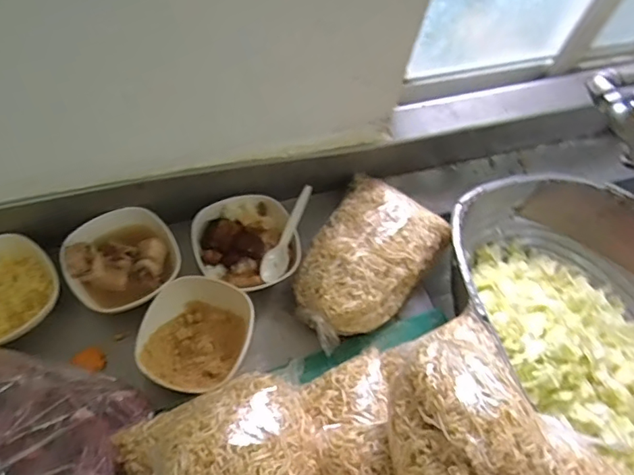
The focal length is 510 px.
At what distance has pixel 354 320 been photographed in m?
0.634

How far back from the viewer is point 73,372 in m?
0.566

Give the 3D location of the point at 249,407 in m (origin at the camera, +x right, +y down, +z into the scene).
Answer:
(-0.062, 0.156, 0.467)

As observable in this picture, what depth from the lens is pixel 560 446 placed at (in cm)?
46.9

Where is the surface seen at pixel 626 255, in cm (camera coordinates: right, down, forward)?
(50.5, 2.9, 86.7)

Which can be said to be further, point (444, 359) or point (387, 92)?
point (387, 92)

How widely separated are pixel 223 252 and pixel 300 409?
24.5cm

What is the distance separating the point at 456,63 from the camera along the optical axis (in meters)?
0.792

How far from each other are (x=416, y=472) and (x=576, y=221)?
616 mm

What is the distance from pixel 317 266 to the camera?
642mm

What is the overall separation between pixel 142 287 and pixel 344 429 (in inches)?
12.61

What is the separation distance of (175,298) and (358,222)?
0.255 meters

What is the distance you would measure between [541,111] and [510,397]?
20.42 inches

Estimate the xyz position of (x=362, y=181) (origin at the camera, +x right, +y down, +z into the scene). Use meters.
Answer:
(0.065, -0.079, 0.733)

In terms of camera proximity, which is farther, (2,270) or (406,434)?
(2,270)

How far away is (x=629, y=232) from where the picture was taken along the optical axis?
854 millimetres

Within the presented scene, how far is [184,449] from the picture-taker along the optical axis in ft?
1.419

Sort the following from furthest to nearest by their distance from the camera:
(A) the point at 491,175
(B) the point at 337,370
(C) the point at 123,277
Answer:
(A) the point at 491,175 → (C) the point at 123,277 → (B) the point at 337,370

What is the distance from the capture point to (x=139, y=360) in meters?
0.582

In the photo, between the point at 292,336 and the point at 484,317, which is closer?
the point at 484,317

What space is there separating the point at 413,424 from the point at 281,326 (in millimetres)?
286

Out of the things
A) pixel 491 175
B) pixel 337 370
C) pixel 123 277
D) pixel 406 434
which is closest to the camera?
pixel 406 434

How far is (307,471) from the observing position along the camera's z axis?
0.461 meters
